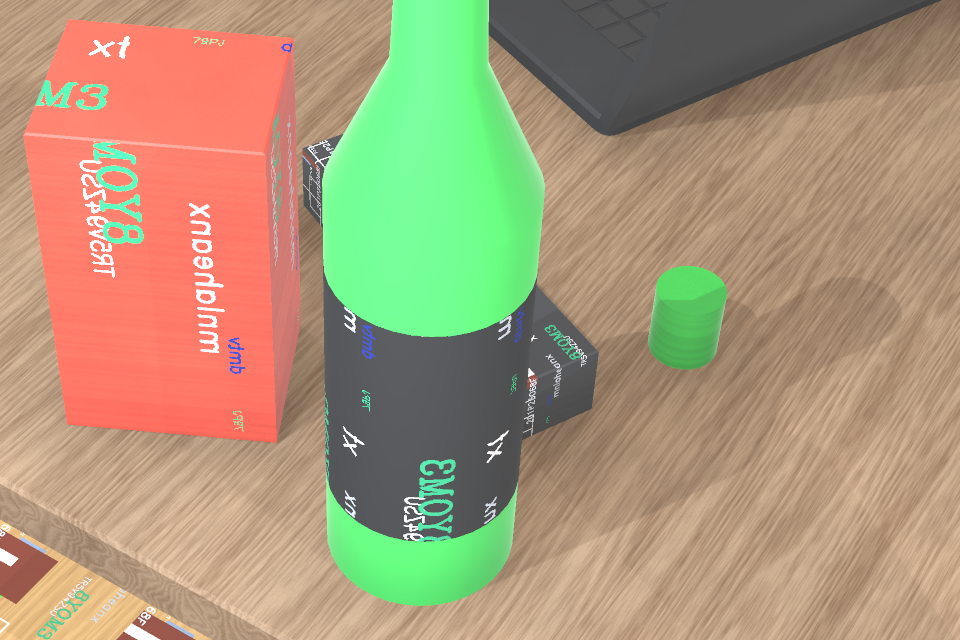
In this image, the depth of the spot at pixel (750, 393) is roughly 33.6 inches.
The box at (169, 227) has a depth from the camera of 29.0 inches.
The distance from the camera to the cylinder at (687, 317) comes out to 33.1 inches.
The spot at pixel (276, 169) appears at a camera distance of 29.2 inches.
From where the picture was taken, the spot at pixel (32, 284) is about 34.7 inches away.
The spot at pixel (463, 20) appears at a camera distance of 23.5 inches.
